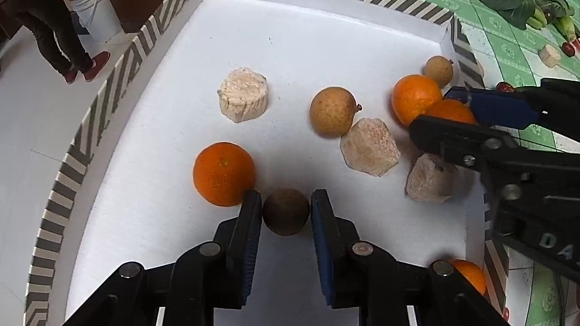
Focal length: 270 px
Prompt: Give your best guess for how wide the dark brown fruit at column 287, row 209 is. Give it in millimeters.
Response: roughly 21 mm

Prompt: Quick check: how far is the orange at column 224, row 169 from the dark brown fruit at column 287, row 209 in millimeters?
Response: roughly 33 mm

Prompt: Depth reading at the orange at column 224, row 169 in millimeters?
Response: roughly 116 mm

